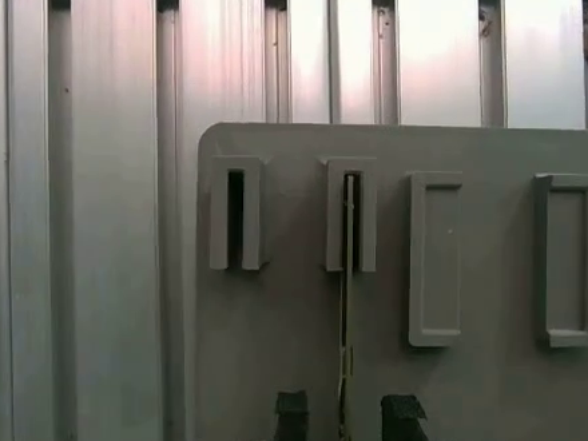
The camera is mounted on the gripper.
How far away does the grey holder tray seen at (274, 338) sit from the point where this was shot?
Answer:
Roughly 18.6 cm.
What is the depth value of the surface at (342, 328)?
Answer:
Roughly 18.1 cm.
Looking at this photo, what's the depth of the surface at (122, 202)?
Answer:
Roughly 19.4 cm.
what depth is the surface at (441, 376) at
Answer:
Roughly 18.6 cm.
Using depth, how far is the surface at (488, 250) from the grey holder tray seen at (274, 338)?
Answer:
Roughly 8.1 cm.
